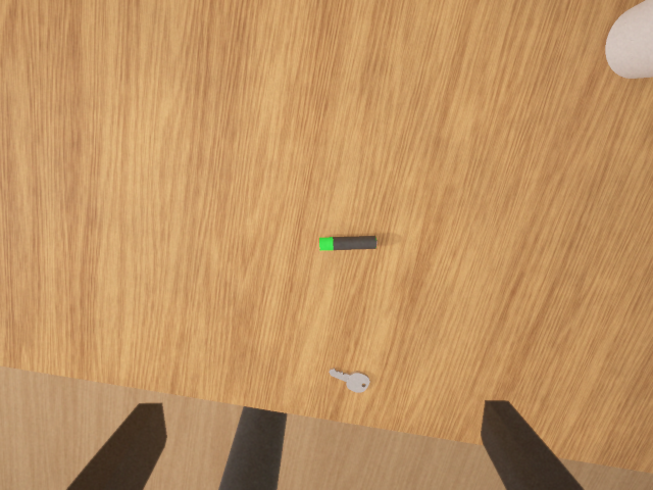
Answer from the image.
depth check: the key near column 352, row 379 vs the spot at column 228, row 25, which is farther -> the key near column 352, row 379
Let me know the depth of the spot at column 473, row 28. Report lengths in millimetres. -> about 250 millimetres
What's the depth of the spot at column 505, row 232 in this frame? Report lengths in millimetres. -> about 290 millimetres
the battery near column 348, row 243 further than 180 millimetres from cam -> yep
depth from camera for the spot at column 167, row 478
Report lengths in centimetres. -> about 117.8 centimetres
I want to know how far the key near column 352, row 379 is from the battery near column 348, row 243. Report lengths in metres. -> about 0.126 metres
